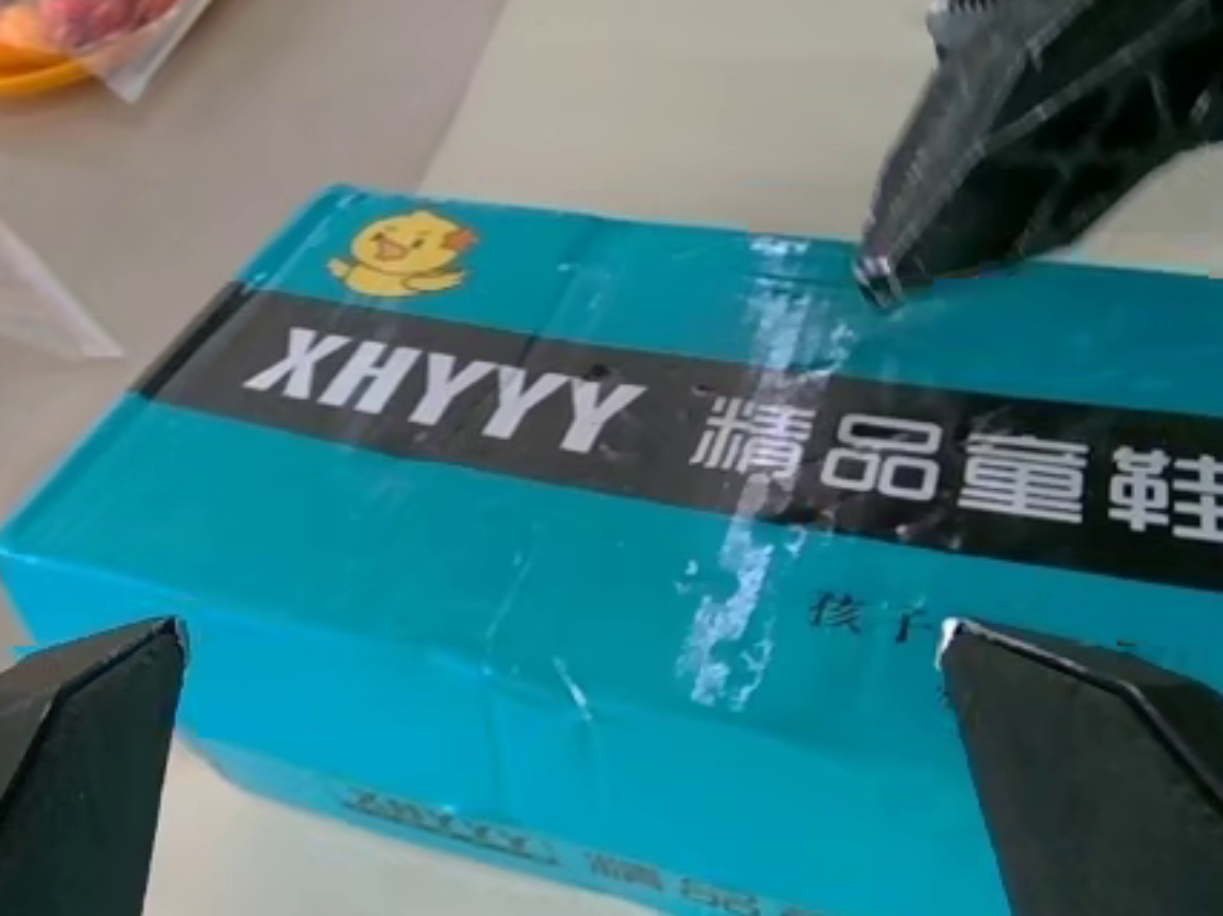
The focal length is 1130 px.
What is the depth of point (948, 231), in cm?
14.0
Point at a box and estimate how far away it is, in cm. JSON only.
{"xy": [567, 529], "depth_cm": 18.3}
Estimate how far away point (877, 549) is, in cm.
17.0
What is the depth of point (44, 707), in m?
0.077
